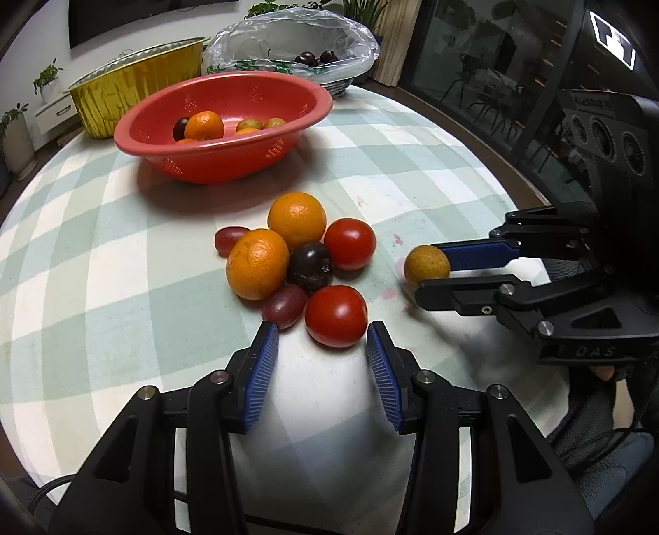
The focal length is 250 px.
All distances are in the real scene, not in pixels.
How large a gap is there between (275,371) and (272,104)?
268mm

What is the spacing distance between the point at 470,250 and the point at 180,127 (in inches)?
10.71

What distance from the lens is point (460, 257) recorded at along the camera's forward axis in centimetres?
13.8

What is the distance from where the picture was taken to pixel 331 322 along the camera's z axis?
0.379 ft

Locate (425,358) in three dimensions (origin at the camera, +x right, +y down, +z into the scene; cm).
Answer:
(6.1, 5.5, 13.2)

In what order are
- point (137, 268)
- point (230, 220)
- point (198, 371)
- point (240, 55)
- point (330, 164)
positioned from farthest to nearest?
point (240, 55) > point (330, 164) > point (230, 220) > point (137, 268) > point (198, 371)

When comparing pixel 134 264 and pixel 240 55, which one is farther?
pixel 240 55

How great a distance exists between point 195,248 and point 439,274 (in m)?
0.15

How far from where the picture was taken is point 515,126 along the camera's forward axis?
60.57 inches

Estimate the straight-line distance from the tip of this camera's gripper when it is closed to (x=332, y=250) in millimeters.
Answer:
44

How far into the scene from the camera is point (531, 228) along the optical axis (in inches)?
4.63

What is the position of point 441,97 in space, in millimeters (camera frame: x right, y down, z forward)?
(1255, -1737, 2015)

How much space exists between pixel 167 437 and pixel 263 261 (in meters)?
0.09

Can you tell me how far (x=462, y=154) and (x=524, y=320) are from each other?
0.32 m

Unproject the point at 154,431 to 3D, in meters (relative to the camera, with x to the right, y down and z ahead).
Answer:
(-0.048, 0.049, 0.049)

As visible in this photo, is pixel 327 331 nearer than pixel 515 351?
Yes

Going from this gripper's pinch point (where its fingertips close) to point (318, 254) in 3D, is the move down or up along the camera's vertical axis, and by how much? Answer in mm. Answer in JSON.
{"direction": "up", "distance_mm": 40}

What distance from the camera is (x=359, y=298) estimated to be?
0.12 metres

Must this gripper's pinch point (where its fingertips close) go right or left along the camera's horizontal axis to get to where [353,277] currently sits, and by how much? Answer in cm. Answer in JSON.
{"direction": "right", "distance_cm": 2.0}

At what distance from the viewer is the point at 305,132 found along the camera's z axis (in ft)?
0.84

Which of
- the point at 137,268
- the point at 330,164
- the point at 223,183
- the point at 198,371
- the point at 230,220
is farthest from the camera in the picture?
the point at 330,164

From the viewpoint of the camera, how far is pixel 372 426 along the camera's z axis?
10.8 centimetres

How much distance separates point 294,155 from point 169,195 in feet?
0.40

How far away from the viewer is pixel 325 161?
0.23 meters

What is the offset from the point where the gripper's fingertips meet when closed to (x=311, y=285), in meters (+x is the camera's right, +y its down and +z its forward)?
(-0.005, -0.023, 0.002)

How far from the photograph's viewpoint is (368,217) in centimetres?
19.0
